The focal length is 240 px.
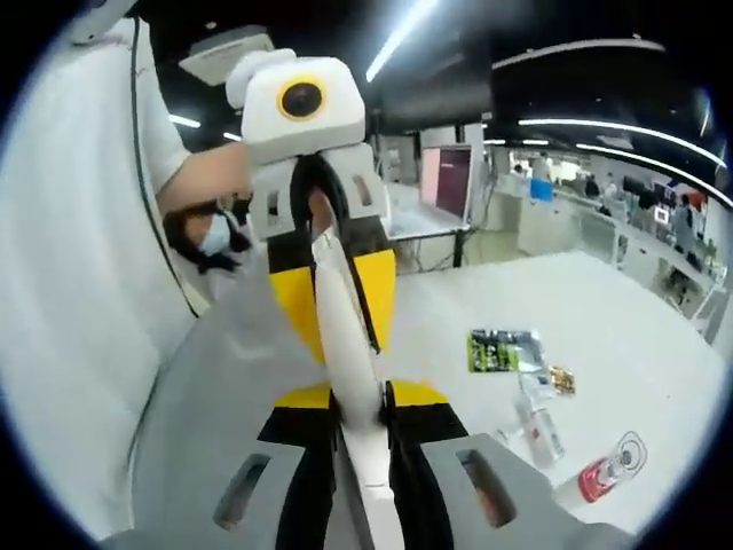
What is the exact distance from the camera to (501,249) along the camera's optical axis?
9.143 ft

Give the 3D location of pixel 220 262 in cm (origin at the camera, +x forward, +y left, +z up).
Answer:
(69.4, 45.9, 4.5)

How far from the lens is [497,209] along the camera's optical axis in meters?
3.18

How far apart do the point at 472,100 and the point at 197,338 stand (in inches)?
33.52

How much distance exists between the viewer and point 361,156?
149 millimetres

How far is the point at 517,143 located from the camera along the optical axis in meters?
3.93

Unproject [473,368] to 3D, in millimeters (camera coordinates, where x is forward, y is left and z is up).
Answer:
(357, -187, -154)

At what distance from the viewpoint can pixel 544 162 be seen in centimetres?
303.4

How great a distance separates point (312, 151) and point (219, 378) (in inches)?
16.11

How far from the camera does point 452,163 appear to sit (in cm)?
65.4

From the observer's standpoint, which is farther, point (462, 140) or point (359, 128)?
point (462, 140)

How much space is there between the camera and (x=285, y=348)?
1.437 feet

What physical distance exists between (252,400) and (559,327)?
63.0cm

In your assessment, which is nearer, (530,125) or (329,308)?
(329,308)

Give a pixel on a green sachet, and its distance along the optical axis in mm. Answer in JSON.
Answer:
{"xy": [504, 350], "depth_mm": 379}

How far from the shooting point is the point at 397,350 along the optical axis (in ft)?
1.39

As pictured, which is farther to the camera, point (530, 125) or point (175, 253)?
point (530, 125)

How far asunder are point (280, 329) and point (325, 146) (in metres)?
0.43
